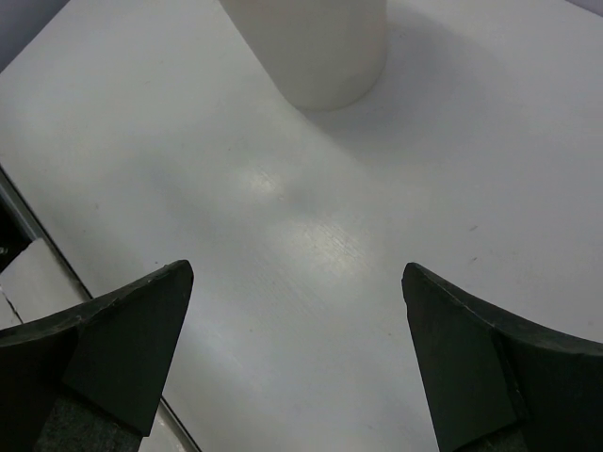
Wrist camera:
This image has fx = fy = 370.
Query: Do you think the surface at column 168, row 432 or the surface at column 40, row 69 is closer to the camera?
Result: The surface at column 168, row 432.
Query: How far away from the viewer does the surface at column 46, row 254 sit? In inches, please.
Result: 21.3 inches.
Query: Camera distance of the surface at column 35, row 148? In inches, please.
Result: 24.2 inches.
